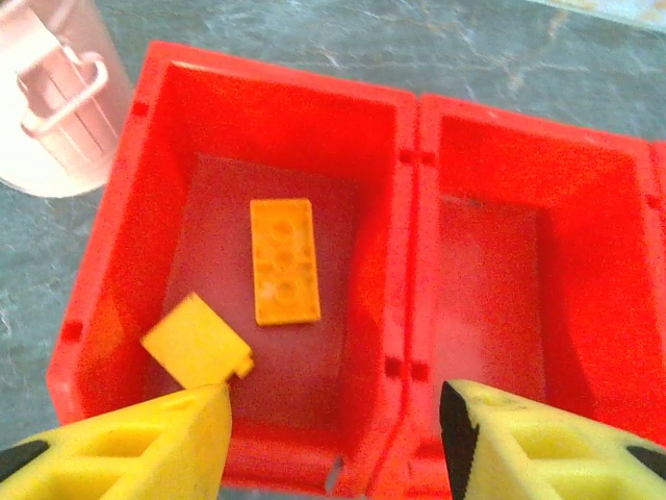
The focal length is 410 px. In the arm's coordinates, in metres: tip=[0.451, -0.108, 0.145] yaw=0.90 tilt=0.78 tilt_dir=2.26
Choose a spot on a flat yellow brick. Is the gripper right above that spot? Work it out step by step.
Flat yellow brick: at (284, 260)
Going straight down, the gripper lands at: (285, 391)
Gap right in the picture ≈ -0.005 m
Gap up in the picture ≈ 0.064 m
Picture right, in the arm's axes = (cos(yaw), sin(yaw)) = (cos(0.90), sin(0.90)) = (0.622, 0.783)
Picture up, in the arm's axes = (-sin(yaw), cos(yaw)) = (-0.783, 0.622)
Move = gap right · picture right + gap up · picture up = -0.005 · (0.622, 0.783) + 0.064 · (-0.783, 0.622) = (-0.053, 0.036) m
Target = tip + move = (0.451, -0.108) + (-0.053, 0.036) = (0.398, -0.072) m
Distance to move = √((-0.053)² + 0.036²) = 0.064 m
Lined up (within 0.02 m)? 0.064 ≥ 0.02, so no
